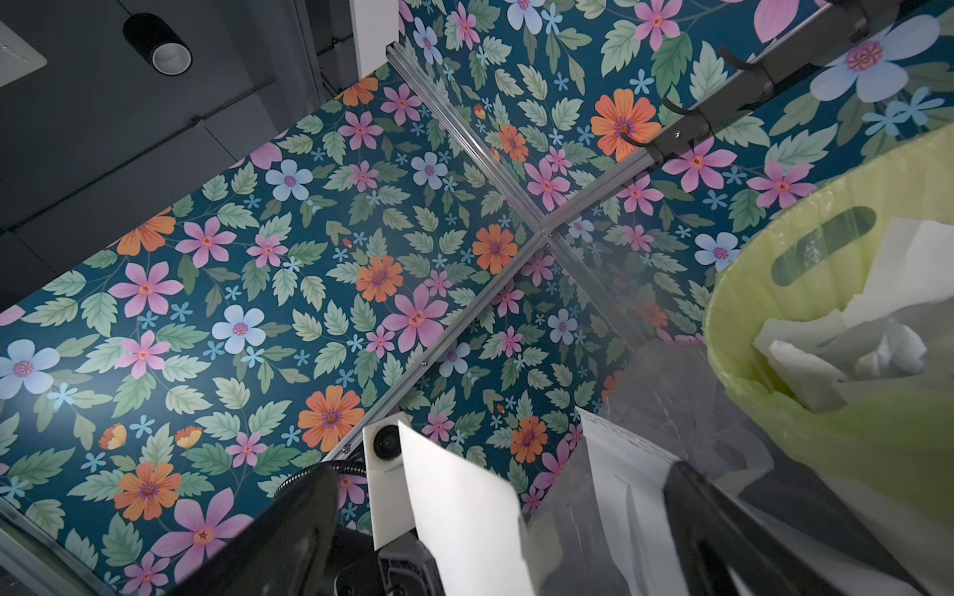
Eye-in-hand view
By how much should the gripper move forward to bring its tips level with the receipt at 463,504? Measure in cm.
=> Estimated 0.8 cm.
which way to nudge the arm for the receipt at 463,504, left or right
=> From what I can see, left.
